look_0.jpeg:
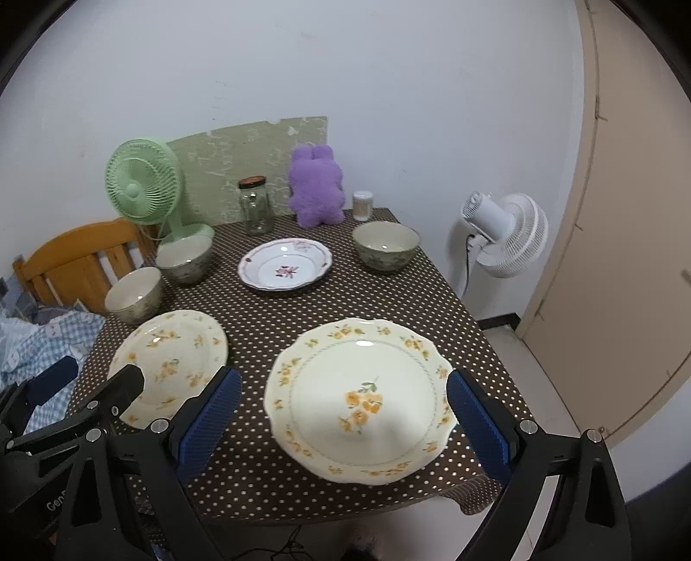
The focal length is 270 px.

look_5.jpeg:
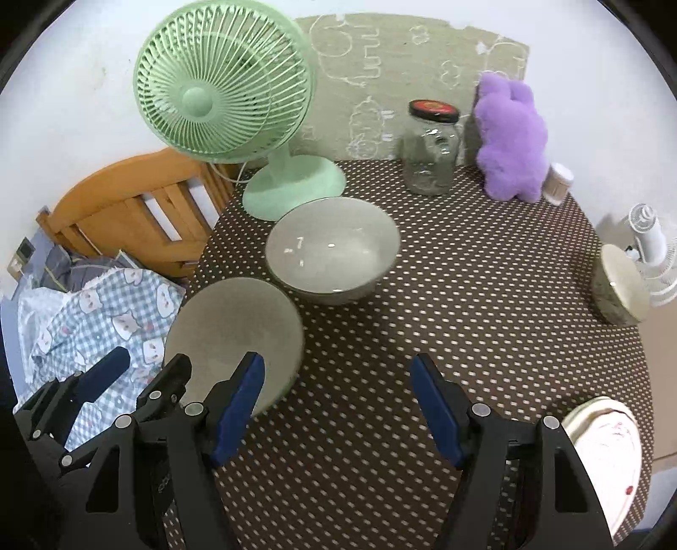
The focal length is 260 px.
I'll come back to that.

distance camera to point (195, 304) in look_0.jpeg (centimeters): 43.1
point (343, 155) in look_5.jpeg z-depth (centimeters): 44.6
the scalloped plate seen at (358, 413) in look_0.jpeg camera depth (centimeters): 27.4
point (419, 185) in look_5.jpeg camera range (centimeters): 35.1
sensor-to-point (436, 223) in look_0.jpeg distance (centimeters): 84.9
